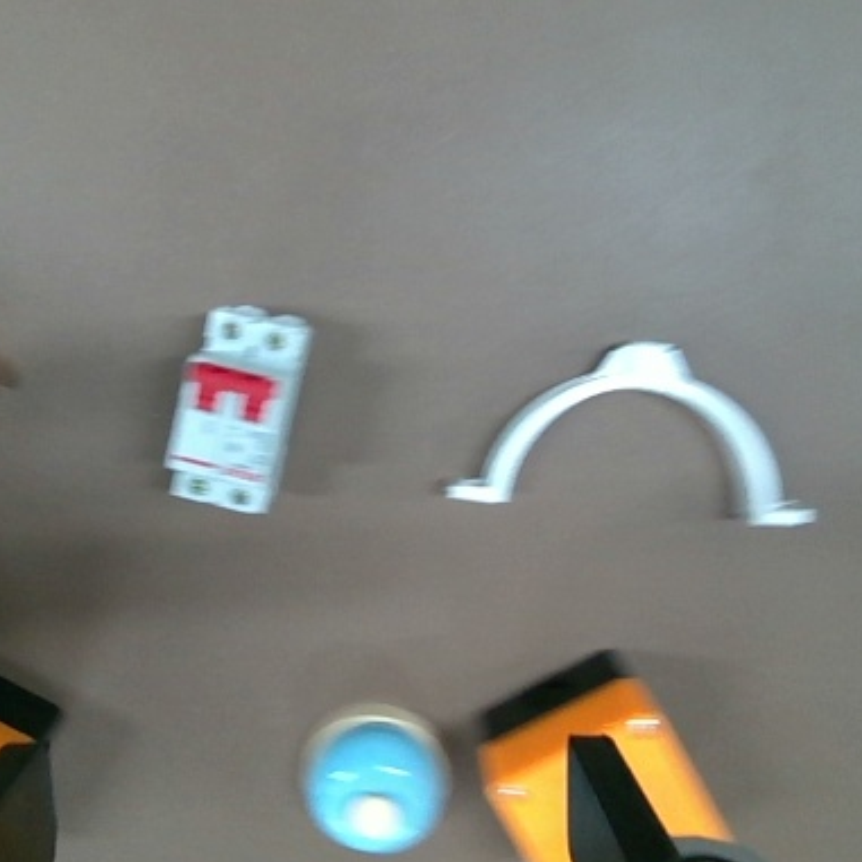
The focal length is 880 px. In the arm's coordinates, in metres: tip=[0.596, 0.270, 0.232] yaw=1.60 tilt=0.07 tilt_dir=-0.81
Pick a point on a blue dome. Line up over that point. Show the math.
Blue dome: at (374, 779)
Spot straight below the gripper: (363, 486)
Gap right in the image: about 0.004 m
Gap up in the image: about -0.121 m
Image right, in the arm's axes = (cos(yaw), sin(yaw)) = (cos(1.60), sin(1.60)) = (-0.029, 1.000)
Image up, in the arm's axes = (-sin(yaw), cos(yaw)) = (-1.000, -0.029)
Move = gap right * image right + gap up * image up = 0.004 * (-0.029, 1.000) + (-0.121) * (-1.000, -0.029) = (0.121, 0.008) m
Goal = tip + move = (0.596, 0.270) + (0.121, 0.008) = (0.717, 0.278) m
Length of the move = sqrt(0.121^2 + 0.008^2) = 0.121 m
Lined up before the move (within 0.02 m)? 0.121 >= 0.02, so no
